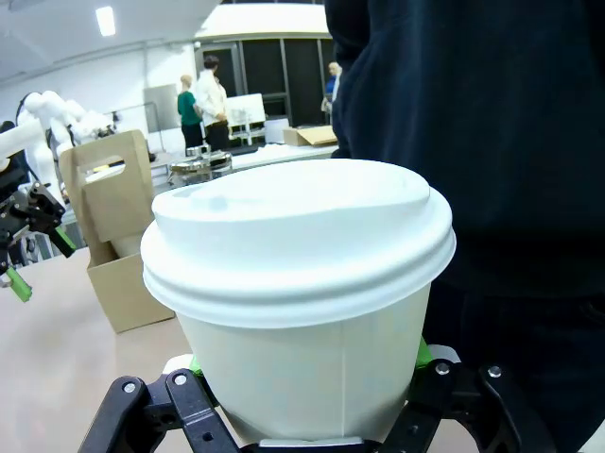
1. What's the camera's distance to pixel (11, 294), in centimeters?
48 cm.
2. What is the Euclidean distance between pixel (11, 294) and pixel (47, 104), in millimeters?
1621 mm.
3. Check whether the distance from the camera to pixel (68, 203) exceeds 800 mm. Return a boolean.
True
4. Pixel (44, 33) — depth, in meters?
2.83 m.
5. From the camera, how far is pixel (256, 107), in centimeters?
472 cm.
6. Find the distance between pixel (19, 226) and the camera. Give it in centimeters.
31 cm.
